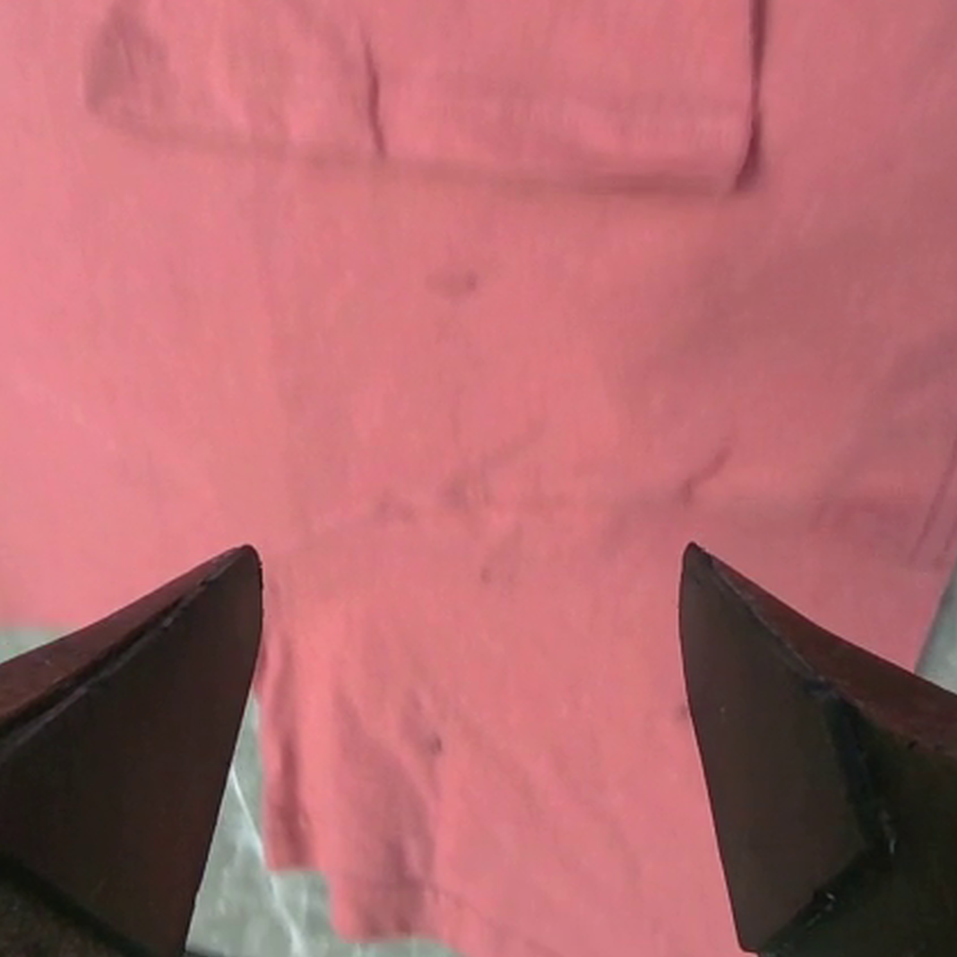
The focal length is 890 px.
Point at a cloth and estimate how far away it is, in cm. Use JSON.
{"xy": [84, 340], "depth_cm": 30.3}
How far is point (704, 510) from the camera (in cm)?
22.0
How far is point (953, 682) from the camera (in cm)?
20.3
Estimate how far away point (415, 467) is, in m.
0.255
